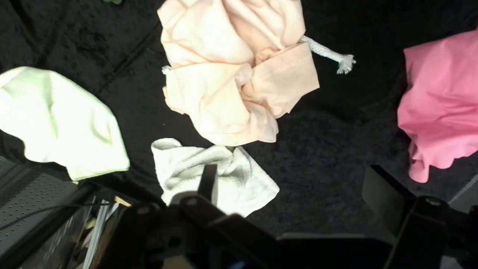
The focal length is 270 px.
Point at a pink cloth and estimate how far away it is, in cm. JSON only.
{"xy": [241, 77], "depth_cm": 36.8}
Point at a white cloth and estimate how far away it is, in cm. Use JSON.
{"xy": [248, 189], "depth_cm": 49.5}
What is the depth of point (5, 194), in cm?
104.1
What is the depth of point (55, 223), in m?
0.415
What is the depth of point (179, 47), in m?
0.361
